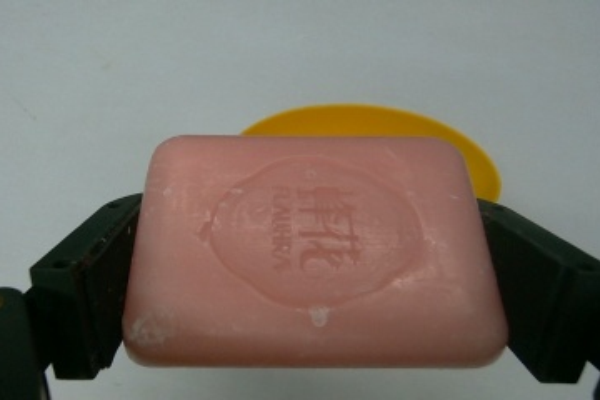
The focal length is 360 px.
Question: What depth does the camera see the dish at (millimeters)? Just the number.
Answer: 184

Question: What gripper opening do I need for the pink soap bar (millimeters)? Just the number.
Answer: 48

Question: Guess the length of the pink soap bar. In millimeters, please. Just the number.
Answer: 73

